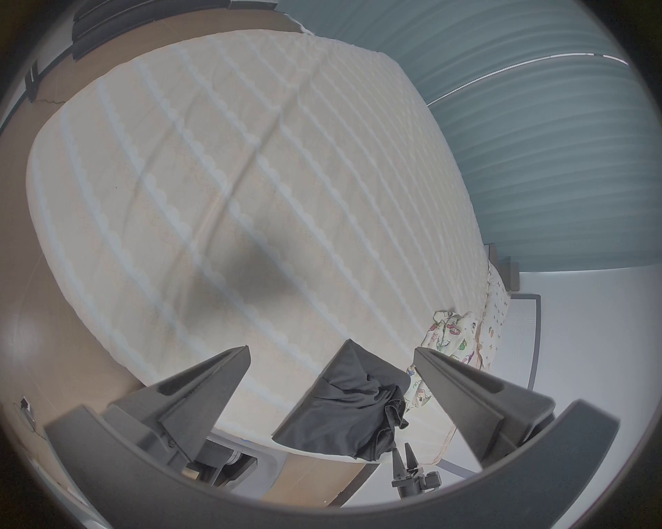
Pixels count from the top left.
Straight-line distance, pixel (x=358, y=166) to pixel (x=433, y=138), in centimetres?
The distance of pixel (x=358, y=166) from pixel (x=433, y=138) is about 64.1 centimetres.
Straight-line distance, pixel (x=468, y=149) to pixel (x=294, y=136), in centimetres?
The distance of pixel (x=468, y=149) from pixel (x=294, y=136) is about 139.2 centimetres.
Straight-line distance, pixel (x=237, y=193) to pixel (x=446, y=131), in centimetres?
The distance of pixel (x=237, y=193) from pixel (x=446, y=131) is about 147.7 centimetres.
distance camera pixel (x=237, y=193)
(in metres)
Pixel (x=237, y=193) is at a depth of 0.213 metres.
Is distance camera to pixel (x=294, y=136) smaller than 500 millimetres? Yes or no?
Yes
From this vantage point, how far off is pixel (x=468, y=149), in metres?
The distance between the lens and pixel (x=468, y=149) is 0.941 metres.
